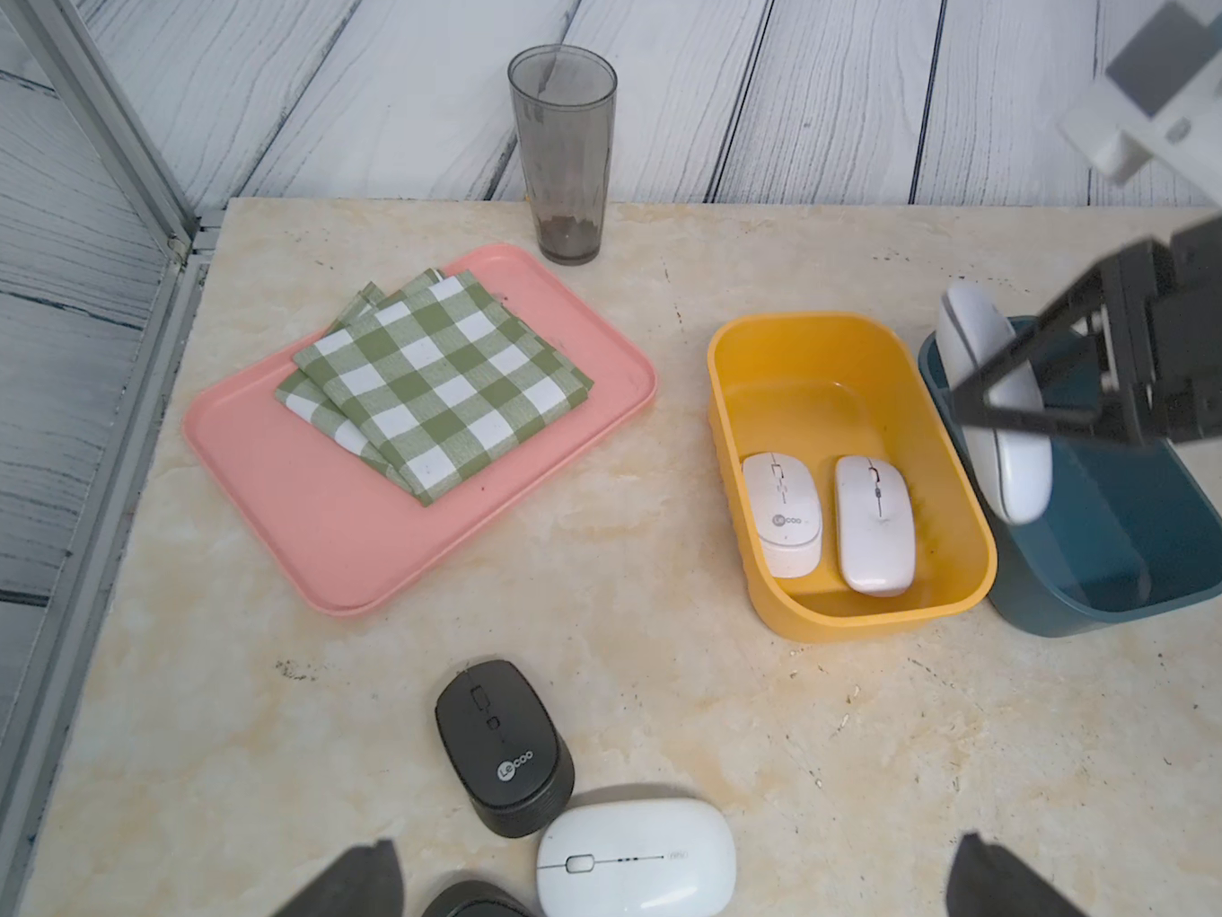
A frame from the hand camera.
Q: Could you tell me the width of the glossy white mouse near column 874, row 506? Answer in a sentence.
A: The glossy white mouse near column 874, row 506 has a width of 5.5 cm.
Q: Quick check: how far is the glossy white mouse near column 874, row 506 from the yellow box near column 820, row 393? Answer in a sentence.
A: The distance separating the glossy white mouse near column 874, row 506 and the yellow box near column 820, row 393 is roughly 12.1 cm.
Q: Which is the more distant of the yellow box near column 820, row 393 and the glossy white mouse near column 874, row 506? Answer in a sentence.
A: Between the yellow box near column 820, row 393 and the glossy white mouse near column 874, row 506, the more distant from the lens is the yellow box.
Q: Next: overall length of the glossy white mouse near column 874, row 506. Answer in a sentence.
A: End to end, the glossy white mouse near column 874, row 506 spans about 10.0 cm.
